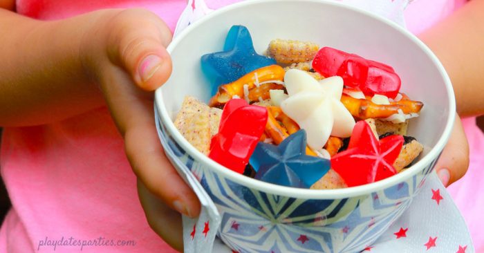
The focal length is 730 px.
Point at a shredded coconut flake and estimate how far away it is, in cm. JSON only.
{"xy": [400, 117], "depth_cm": 28.4}
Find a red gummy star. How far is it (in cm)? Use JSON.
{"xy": [367, 156], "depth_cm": 25.6}
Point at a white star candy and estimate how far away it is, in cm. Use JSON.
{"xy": [317, 107], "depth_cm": 27.0}
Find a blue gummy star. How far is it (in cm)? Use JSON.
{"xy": [288, 162], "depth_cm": 24.6}
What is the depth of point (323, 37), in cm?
32.2
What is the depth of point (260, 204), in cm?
23.6
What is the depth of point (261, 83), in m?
0.294
